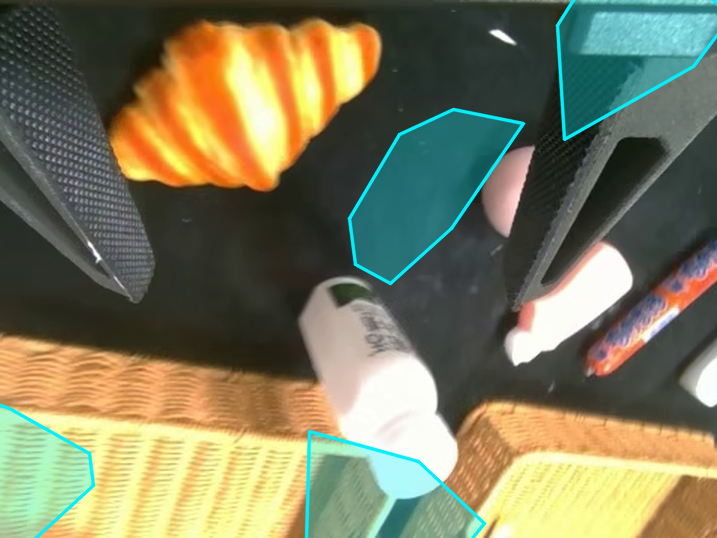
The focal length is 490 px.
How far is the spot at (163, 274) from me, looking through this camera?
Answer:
around 29.6 centimeters
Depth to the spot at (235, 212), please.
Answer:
around 29.4 centimeters
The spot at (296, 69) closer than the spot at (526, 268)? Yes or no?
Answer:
no
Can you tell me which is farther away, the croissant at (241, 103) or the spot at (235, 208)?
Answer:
the spot at (235, 208)
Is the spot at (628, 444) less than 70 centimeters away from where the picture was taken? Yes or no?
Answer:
yes
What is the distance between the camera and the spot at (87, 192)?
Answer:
around 9.6 centimeters
